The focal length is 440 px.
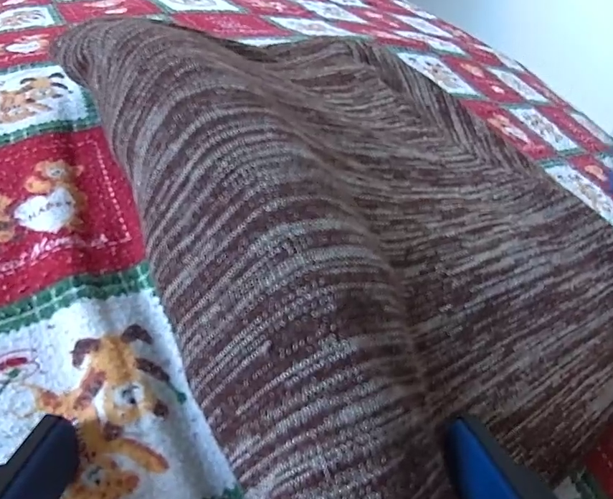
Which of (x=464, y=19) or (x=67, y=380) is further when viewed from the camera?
(x=464, y=19)

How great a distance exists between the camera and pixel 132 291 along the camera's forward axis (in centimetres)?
13.5

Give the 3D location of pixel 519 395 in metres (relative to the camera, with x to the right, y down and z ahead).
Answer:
(0.068, 0.043, 0.121)

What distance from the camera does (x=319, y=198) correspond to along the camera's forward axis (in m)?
0.108

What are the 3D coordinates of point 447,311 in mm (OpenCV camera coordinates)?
(45, 18, 132)

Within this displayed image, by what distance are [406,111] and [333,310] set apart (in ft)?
0.558

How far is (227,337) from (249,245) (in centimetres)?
2.1

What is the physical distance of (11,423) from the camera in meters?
0.092

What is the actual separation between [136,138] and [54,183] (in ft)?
0.198

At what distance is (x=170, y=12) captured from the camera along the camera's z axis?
1.192 feet

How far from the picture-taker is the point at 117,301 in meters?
0.130

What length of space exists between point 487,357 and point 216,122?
0.106 metres

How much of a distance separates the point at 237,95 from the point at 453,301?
0.302ft

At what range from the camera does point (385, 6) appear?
642 millimetres

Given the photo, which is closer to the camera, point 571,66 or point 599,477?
point 599,477

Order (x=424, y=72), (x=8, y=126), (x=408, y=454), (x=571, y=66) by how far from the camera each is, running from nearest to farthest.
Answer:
(x=408, y=454) < (x=8, y=126) < (x=424, y=72) < (x=571, y=66)

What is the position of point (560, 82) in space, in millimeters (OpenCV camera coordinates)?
(923, -613, 1312)

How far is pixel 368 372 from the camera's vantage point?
85mm

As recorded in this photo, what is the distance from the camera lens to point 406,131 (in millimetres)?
219

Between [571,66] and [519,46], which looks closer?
[571,66]

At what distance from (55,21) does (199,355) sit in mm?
370

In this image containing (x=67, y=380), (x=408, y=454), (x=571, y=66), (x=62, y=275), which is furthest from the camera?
(x=571, y=66)

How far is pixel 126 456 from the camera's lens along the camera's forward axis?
0.096 metres
